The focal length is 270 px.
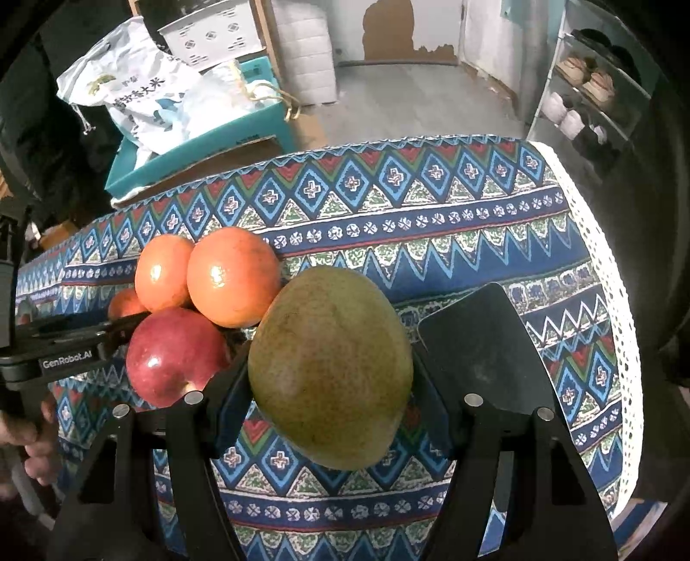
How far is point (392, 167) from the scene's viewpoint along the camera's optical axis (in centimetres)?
21.0

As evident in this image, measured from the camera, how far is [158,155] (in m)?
0.403

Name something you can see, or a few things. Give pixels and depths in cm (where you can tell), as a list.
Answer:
- apple (172, 357): 12.4 cm
- teal box (193, 142): 32.8 cm
- shoe rack (591, 86)
- oranges (233, 275): 14.5 cm
- green-yellow mango (332, 367): 7.9 cm

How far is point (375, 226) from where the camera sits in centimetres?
20.7

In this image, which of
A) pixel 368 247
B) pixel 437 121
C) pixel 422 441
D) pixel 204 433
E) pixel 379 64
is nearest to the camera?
pixel 204 433

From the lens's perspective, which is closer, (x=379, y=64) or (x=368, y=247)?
(x=368, y=247)

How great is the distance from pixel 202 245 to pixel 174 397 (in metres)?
0.096

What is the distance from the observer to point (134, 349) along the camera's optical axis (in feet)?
0.404

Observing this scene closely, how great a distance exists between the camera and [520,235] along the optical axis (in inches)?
7.19

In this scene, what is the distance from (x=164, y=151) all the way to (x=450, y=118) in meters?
0.973

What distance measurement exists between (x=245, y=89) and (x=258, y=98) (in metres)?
0.024

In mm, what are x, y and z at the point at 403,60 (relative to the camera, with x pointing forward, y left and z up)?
(1084, -393, 1227)

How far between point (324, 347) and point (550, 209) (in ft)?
0.779

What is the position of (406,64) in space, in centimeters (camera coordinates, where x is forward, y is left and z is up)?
(109.3, -40.8, 120.7)

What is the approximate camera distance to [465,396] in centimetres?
7.3

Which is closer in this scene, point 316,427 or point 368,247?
point 316,427

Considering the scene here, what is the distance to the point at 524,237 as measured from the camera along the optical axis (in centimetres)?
18.1

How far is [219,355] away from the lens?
14.5 centimetres
